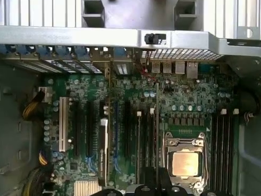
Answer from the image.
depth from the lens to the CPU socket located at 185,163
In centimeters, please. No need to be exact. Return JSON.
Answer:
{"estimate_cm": 33}
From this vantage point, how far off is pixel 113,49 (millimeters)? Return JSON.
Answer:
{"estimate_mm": 232}
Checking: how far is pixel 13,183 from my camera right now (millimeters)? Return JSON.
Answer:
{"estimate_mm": 272}
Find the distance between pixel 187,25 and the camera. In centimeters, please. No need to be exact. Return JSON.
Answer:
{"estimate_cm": 35}
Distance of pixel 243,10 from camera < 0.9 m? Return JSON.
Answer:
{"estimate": true}
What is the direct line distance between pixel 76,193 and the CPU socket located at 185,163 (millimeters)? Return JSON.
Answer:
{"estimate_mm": 182}
